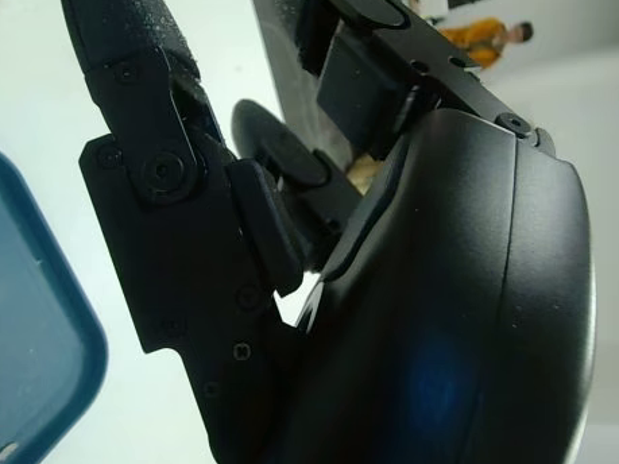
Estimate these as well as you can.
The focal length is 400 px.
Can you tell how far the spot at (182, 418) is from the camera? 14.1 in.
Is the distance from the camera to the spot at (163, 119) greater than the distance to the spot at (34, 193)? Nope.
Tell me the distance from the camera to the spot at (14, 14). 9.5 in.
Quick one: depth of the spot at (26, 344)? 9.3 in.
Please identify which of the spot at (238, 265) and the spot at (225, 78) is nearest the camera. The spot at (238, 265).
